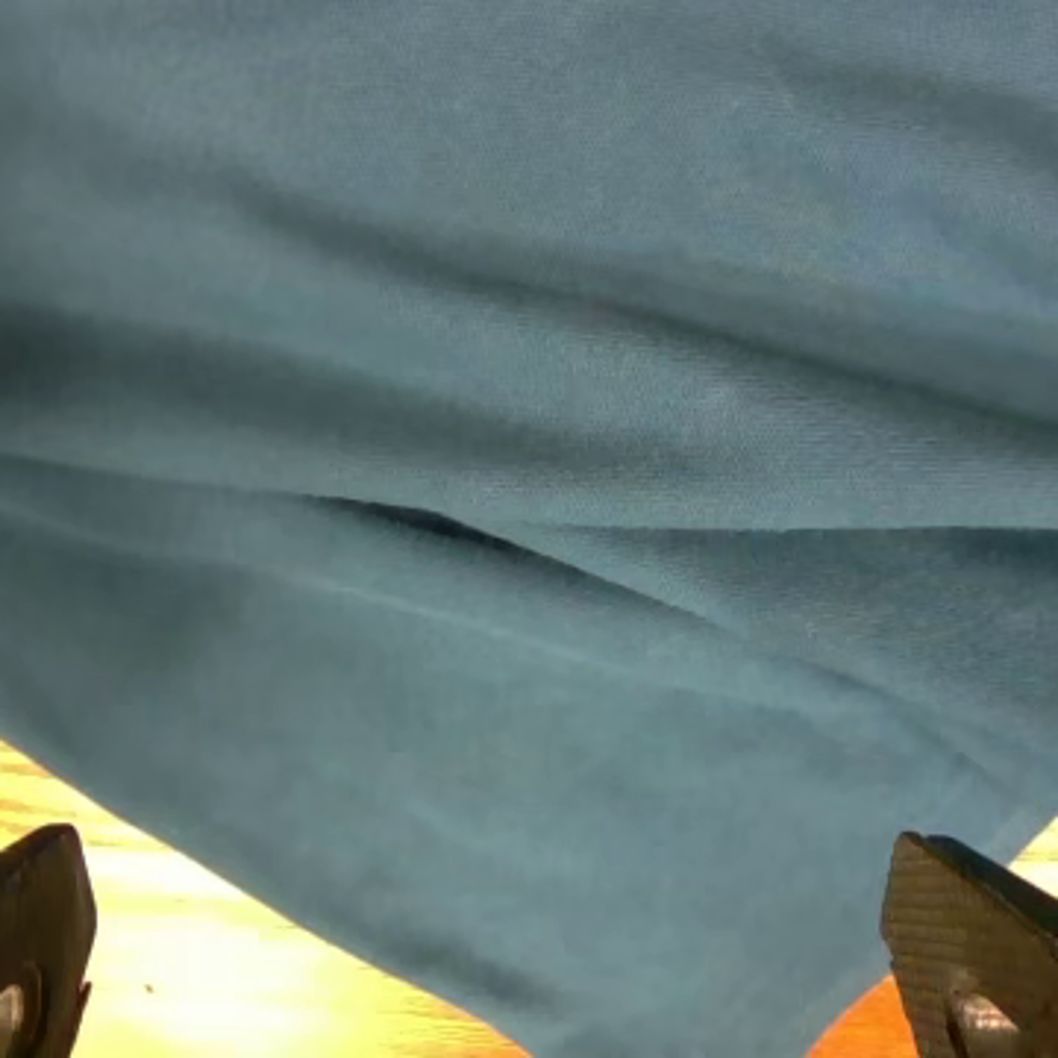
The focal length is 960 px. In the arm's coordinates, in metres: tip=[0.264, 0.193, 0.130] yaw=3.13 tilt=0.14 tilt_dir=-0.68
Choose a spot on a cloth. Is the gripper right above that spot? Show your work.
Cloth: pixel (606, 451)
Where the gripper would land: (578, 474)
Offset right in the image ≈ 0.007 m
Offset up in the image ≈ 0.006 m
Image right, in the arm's axes = (cos(yaw), sin(yaw)) = (cos(3.13), sin(3.13)) = (-1.000, 0.012)
Image up, in the arm's axes = (-sin(yaw), cos(yaw)) = (-0.012, -1.000)
Move = offset right × image right + offset up × image up = 0.007 × (-1.000, 0.012) + 0.006 × (-0.012, -1.000) = (-0.007, -0.006) m
Target = tip + move = (0.264, 0.193) + (-0.007, -0.006) = (0.257, 0.187) m
Length of the move = √((-0.007)² + (-0.006)²) = 0.009 m
Lined up (within 0.02 m)? 0.009 < 0.02, so yes
